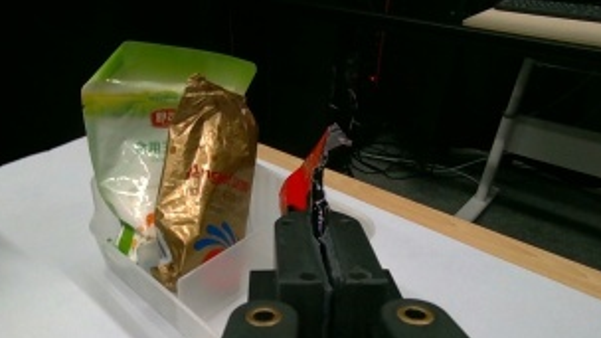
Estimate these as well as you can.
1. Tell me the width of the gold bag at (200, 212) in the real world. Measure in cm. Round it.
8 cm.
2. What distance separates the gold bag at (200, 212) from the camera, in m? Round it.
0.35 m.
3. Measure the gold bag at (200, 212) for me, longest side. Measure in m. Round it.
0.15 m.
